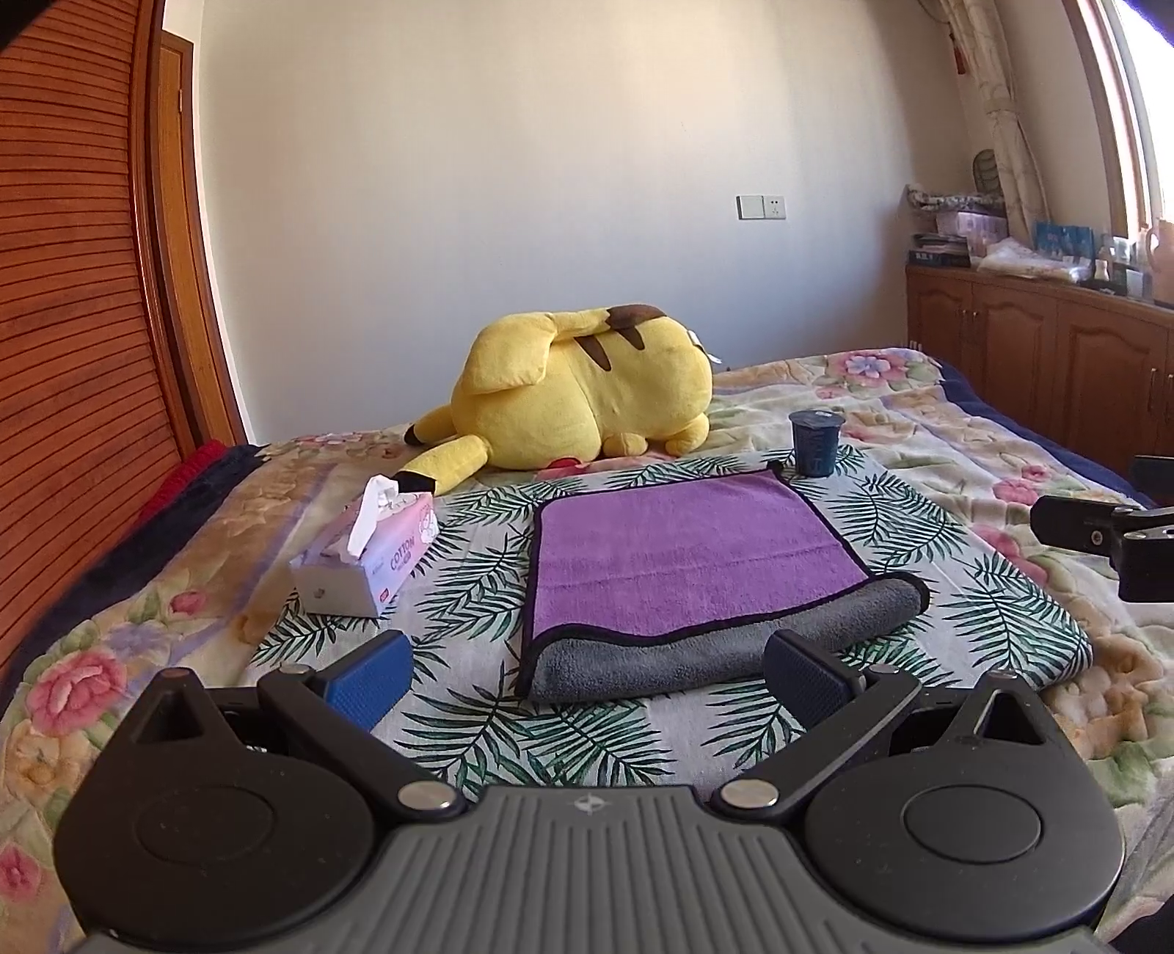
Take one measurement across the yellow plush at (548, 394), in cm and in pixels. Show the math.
Actual span ≈ 21.3 cm
Edge pixels: (536, 312), (559, 459)
Span in pixels = sqrt((559 - 536)^2 + (459 - 312)^2) = 149 px
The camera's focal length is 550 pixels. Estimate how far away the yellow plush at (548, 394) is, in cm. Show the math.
Depth = focal length * actual span / span in pixels = 550 * 21.3 / 149 = 78.6 cm
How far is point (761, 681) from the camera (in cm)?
32.8
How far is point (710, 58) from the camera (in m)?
1.307
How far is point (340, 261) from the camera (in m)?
1.516
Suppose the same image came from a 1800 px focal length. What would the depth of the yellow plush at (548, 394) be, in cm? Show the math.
Depth = focal length * actual span / span in pixels = 1800 * 21.3 / 149 = 257.3 cm
